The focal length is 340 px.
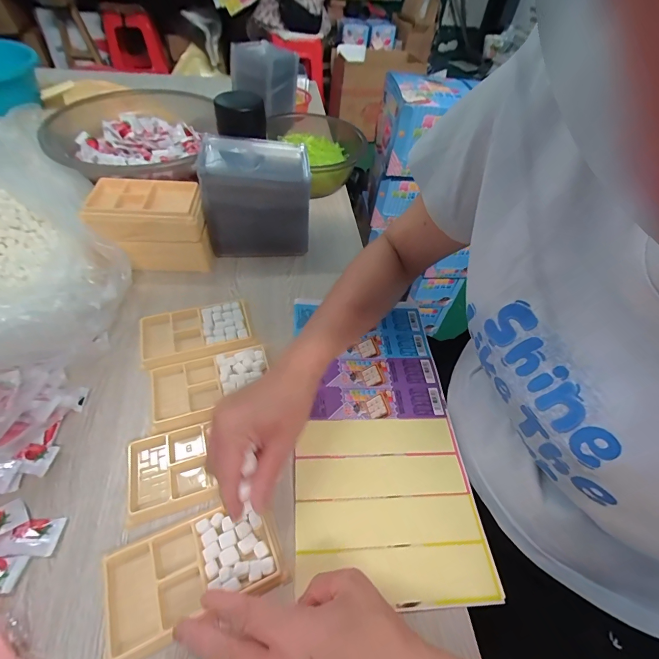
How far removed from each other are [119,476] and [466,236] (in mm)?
404

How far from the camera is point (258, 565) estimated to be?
27.9 cm

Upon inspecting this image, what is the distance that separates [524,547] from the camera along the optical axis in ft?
1.048

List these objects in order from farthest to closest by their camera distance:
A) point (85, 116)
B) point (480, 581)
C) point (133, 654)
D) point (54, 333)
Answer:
point (85, 116)
point (54, 333)
point (480, 581)
point (133, 654)

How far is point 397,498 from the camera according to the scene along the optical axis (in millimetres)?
326

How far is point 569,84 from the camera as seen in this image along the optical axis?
0.655ft

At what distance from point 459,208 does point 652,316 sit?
6.56 inches

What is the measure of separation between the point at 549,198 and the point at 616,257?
5.2cm

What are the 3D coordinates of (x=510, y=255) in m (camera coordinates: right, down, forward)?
(0.130, -0.053, 0.245)

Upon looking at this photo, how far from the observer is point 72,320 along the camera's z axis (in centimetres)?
36.7

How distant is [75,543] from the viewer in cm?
29.0

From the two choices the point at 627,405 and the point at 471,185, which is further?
the point at 471,185

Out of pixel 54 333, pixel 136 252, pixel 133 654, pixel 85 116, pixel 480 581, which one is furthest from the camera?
pixel 85 116

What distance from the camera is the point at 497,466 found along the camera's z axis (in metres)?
0.320

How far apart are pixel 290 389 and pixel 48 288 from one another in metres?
0.329

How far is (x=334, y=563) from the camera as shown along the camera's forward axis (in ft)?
0.951

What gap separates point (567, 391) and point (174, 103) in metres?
0.805

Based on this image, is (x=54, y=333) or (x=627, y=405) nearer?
(x=627, y=405)

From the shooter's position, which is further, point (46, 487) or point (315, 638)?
point (46, 487)

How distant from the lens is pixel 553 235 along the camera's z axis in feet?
0.729

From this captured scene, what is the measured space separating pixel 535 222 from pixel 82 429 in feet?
1.465

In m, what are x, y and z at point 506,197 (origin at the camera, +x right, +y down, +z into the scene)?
(0.123, -0.092, 0.238)

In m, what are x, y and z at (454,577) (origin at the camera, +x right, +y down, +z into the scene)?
(0.106, 0.211, 0.290)
